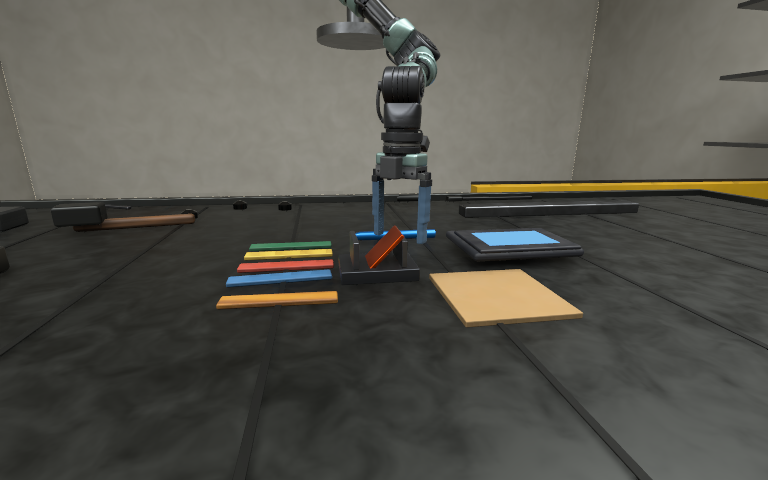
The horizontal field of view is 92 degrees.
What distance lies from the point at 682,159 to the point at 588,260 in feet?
18.593

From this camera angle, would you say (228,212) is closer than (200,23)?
Yes

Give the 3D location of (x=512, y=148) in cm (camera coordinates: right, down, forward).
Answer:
(237.1, -168.8, 685.2)

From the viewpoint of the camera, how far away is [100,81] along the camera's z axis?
5490 mm

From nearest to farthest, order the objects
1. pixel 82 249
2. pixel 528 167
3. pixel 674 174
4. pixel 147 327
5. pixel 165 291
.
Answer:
pixel 147 327
pixel 165 291
pixel 82 249
pixel 674 174
pixel 528 167

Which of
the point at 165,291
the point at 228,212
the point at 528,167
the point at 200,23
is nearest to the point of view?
the point at 165,291

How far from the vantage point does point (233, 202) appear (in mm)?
1316

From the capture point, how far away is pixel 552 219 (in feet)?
3.794

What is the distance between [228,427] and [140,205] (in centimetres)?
119.4

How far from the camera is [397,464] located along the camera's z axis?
302mm

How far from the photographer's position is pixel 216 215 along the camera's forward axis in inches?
45.41

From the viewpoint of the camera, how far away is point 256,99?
232.56 inches

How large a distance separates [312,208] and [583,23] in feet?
24.006

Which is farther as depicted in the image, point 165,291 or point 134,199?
point 134,199

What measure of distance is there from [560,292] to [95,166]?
7.156m

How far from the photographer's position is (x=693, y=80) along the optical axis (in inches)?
189.90

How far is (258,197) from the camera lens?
132.6cm

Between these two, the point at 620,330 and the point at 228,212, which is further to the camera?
the point at 228,212

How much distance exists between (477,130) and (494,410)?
6.817m

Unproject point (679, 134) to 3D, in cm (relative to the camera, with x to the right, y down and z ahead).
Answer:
(400.8, -143.1, 503.7)

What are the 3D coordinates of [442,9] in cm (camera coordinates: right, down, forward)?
(94.4, -372.0, 599.3)

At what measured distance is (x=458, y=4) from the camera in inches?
236.67

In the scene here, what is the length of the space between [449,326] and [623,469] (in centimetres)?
24.8
